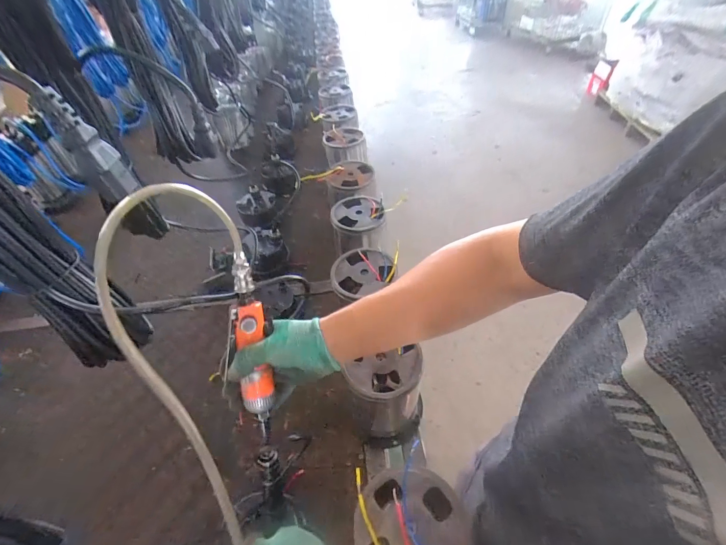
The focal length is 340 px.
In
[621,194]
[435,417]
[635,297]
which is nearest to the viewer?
[635,297]

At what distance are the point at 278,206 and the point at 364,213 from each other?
1.289 ft

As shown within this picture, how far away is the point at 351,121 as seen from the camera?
1008mm

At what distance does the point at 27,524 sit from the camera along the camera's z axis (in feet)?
0.845

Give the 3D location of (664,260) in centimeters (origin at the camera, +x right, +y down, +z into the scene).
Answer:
(18.1, -0.7, 20.4)

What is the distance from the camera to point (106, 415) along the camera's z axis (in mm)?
651

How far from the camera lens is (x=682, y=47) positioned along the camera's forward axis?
6.391 feet

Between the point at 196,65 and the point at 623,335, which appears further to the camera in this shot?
the point at 196,65

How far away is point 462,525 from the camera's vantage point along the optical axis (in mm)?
355

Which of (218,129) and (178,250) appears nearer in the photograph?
(178,250)

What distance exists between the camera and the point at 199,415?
61.9 centimetres

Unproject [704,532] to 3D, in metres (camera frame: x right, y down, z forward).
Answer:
(0.156, 0.119, 0.156)

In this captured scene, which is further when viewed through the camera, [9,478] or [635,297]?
[9,478]

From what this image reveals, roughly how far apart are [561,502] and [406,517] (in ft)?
0.604

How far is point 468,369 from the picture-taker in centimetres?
141.3

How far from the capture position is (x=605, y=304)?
250mm

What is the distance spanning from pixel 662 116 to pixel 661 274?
267.6 cm

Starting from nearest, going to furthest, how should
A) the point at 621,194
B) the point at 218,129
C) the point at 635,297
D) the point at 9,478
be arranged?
1. the point at 635,297
2. the point at 621,194
3. the point at 9,478
4. the point at 218,129

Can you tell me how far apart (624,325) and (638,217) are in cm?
7.7

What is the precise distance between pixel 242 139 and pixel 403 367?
1.146 m

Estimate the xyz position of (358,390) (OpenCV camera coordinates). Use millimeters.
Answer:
(-6, 159, 458)

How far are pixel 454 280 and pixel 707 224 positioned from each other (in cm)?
23.9

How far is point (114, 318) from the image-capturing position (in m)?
0.308
